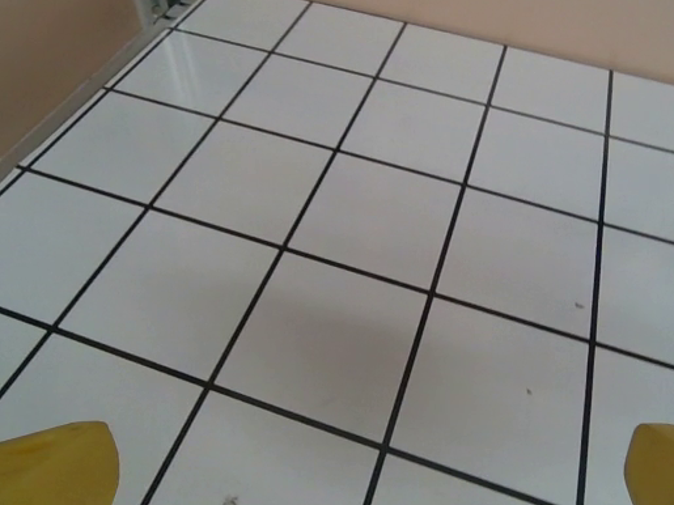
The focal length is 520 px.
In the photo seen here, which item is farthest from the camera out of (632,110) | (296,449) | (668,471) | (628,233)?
(632,110)

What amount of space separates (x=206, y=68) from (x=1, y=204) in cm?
19.6

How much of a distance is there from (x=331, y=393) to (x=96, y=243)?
7.17 inches

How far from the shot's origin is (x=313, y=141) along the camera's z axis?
40.1 cm

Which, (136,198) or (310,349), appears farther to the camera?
(136,198)

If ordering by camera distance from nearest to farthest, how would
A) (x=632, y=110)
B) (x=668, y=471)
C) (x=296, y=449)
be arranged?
(x=668, y=471) → (x=296, y=449) → (x=632, y=110)

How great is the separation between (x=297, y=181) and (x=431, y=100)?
5.74 inches

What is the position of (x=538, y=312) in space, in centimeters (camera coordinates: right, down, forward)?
(12.4, 3.7, 31.1)

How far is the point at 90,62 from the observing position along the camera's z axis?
500 mm

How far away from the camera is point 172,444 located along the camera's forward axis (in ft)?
0.86

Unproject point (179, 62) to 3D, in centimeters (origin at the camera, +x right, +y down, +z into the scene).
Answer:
(-13.7, -16.6, 46.0)

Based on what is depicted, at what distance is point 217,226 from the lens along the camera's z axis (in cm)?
35.0

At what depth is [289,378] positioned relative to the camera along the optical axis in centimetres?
28.5

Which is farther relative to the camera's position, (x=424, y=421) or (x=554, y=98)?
(x=554, y=98)

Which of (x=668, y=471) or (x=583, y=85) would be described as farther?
(x=583, y=85)

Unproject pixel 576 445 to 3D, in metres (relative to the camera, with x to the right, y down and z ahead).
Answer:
(0.125, 0.101, 0.261)

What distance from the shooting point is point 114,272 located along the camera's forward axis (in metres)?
0.33

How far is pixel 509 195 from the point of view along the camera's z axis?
0.37 m

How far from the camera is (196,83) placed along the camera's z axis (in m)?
0.44

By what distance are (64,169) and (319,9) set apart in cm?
29.0

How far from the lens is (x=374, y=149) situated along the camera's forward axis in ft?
1.30

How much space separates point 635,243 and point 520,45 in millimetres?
239

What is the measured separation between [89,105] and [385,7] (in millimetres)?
286
